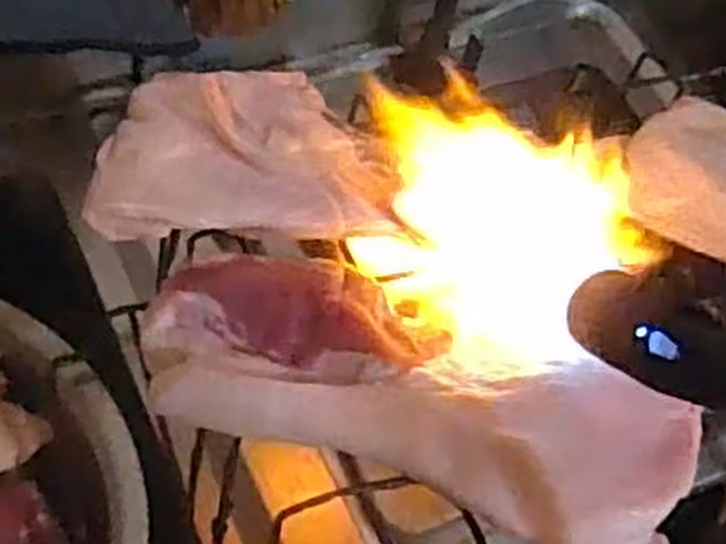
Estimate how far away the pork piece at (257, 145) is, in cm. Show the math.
Edge pixels: (88, 183), (392, 183)
Physical span ≈ 14.0 cm
Span in the image = 392 - 88 = 304 px
Focal length ≈ 990 px
Distance = focal length * physical span / span in the image = 990 * 14.0 / 304 = 45.6 cm
